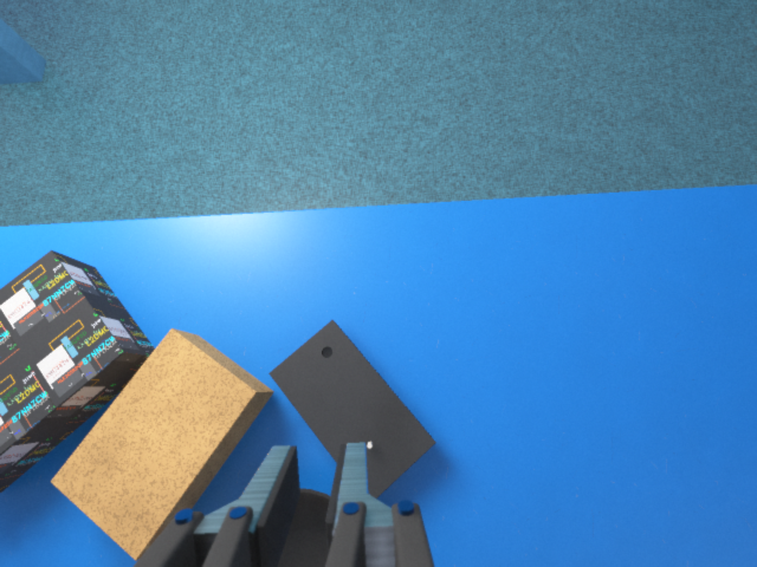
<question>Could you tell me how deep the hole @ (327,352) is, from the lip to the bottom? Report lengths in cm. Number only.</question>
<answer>0.6</answer>
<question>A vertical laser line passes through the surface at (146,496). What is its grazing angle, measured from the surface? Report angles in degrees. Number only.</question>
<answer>90</answer>
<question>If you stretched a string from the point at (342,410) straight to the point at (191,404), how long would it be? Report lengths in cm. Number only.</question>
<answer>14.9</answer>
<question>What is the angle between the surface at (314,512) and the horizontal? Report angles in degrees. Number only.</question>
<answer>39</answer>
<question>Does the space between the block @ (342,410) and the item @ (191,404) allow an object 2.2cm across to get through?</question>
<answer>no</answer>
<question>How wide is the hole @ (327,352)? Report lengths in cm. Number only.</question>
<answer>1.2</answer>
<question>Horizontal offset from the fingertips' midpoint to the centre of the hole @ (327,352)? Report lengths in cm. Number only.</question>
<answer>8.2</answer>
